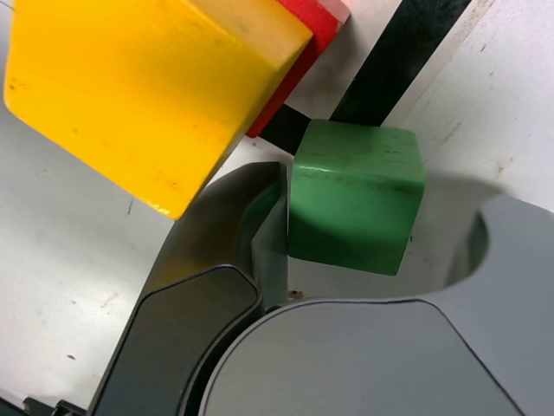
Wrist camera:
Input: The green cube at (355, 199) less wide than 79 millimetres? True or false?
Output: true
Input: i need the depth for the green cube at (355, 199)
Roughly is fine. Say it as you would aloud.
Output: ninety-seven millimetres
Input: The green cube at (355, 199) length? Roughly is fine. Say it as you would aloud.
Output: fifty-one millimetres
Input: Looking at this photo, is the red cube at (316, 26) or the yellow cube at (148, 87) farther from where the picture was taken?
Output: the red cube
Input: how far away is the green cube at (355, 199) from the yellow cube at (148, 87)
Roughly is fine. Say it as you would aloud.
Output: sixty-three millimetres
